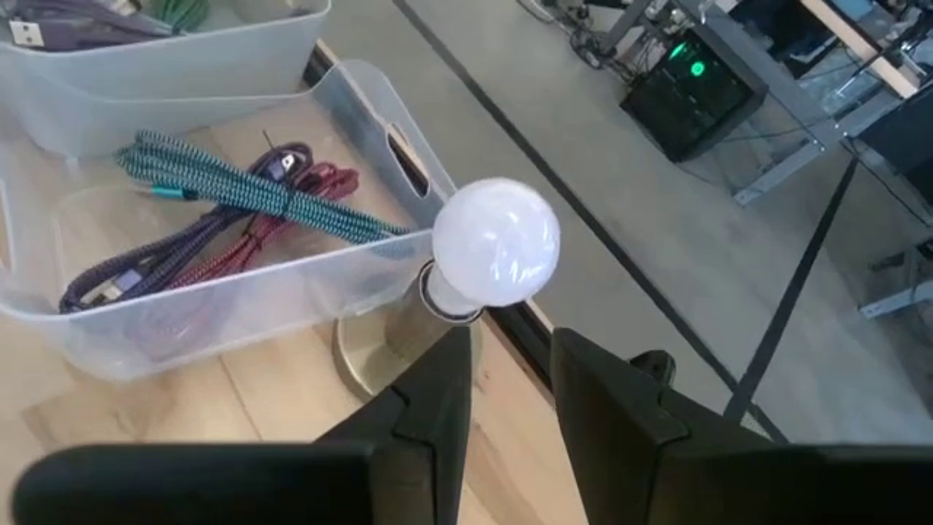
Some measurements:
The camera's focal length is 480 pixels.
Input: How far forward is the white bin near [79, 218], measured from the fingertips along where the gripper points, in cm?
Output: 15.7 centimeters along the approach axis.
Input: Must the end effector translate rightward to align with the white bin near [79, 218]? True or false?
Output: false
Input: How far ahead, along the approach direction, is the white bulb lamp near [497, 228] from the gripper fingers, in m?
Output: Roughly 0.099 meters ahead of the tips.
